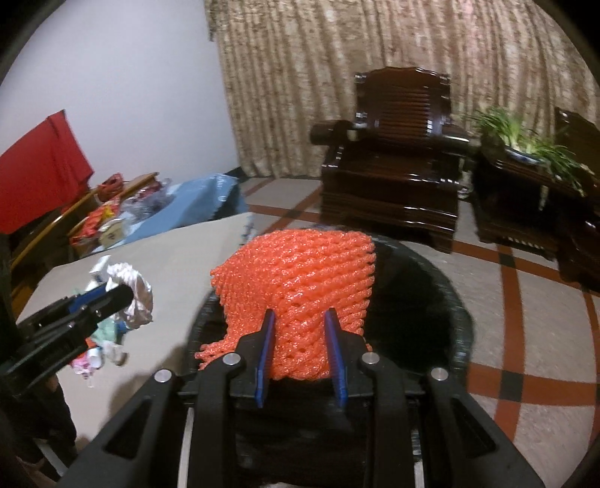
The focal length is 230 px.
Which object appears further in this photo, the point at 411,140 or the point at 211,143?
the point at 211,143

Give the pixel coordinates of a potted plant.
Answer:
[525, 139]

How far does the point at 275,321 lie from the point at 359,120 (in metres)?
1.692

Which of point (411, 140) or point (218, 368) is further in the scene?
point (411, 140)

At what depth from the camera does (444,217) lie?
37.16 inches

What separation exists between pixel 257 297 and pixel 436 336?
0.672ft

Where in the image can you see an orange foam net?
(300, 285)

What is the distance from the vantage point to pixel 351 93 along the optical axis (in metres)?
1.479

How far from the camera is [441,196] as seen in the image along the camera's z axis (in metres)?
0.911

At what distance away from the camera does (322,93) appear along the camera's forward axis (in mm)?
1646

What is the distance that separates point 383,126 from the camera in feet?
4.463

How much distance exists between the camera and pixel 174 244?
0.528 meters

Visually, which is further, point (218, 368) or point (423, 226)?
point (423, 226)

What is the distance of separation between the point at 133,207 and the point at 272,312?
92.4cm

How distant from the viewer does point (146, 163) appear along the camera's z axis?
1618 millimetres

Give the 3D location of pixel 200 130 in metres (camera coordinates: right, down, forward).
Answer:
(-1.041, -1.307, 1.987)

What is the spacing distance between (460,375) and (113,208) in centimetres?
117.7

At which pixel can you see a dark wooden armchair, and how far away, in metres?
(398,150), 1.373 metres

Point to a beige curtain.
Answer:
(375, 56)

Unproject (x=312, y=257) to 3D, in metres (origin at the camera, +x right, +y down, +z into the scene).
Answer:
(0.007, 0.001, 0.132)

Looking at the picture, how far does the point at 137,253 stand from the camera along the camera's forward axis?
54.0 centimetres
